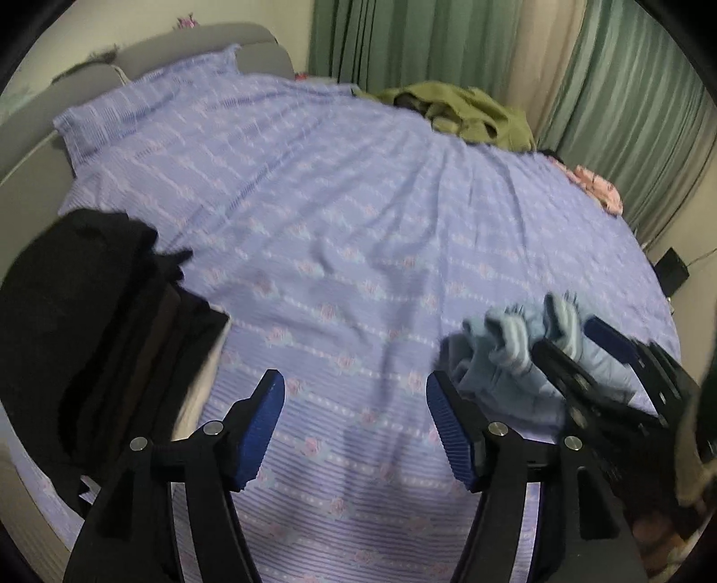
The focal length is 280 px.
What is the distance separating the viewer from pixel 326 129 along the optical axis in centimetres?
64.8

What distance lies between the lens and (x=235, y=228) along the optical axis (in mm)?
386

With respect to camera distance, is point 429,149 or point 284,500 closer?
point 284,500

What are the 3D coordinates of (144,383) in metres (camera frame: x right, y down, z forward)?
(-0.172, 0.064, 0.170)

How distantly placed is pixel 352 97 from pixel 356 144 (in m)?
0.595

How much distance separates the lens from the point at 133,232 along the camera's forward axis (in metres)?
0.148

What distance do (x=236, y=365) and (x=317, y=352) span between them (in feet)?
0.319

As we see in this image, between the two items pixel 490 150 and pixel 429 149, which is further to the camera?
pixel 490 150

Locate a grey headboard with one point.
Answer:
[188, 50]

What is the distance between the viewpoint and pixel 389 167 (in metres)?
0.535

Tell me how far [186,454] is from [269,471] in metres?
0.218

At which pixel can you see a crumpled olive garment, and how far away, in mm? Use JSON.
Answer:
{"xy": [466, 112], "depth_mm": 770}

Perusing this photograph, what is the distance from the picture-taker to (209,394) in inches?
10.62

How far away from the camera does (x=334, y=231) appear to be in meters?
0.399

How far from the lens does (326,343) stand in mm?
316

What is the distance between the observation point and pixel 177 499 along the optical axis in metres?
0.192

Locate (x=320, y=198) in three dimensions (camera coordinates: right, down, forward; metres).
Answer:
(-0.058, -0.178, 0.441)

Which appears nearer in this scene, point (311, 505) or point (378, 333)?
point (311, 505)

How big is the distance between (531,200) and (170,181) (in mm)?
793
